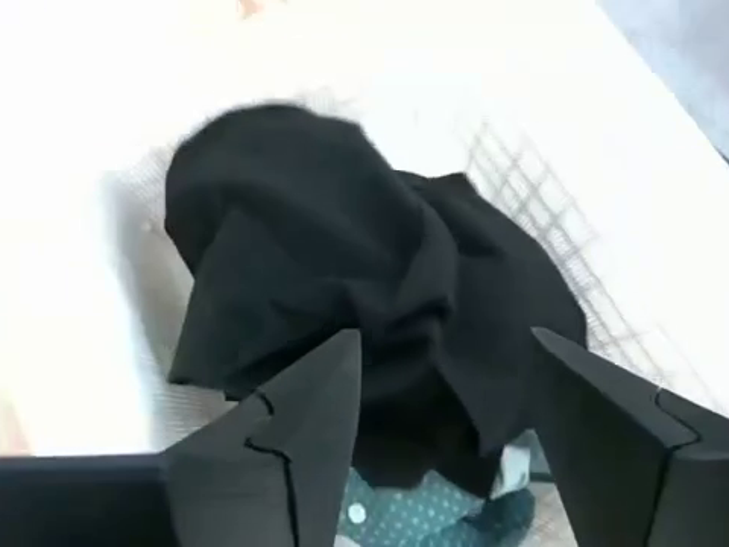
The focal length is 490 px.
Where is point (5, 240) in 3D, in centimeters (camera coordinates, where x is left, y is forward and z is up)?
(29.1, 42.5, 2.7)

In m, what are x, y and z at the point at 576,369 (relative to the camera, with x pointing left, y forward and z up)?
(-0.036, 0.080, -0.016)

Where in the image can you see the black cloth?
[333, 260]

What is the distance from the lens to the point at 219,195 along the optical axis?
0.767ft

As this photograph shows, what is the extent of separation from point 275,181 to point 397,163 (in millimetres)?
237

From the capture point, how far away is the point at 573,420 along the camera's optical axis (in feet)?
0.264

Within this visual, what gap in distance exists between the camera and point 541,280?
252 mm

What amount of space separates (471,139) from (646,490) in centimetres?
37.9

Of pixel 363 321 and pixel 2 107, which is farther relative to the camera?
pixel 2 107

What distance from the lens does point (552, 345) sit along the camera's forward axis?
9.2 centimetres

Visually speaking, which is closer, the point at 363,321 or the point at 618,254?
the point at 363,321

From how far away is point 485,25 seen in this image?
330 mm

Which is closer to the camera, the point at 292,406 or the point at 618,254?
the point at 292,406

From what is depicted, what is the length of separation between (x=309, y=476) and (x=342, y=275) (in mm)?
150

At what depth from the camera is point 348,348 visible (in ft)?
0.308

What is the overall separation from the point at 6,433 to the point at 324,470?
1.297ft

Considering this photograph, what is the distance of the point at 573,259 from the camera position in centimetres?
36.1

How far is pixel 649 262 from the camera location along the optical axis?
31.1 centimetres
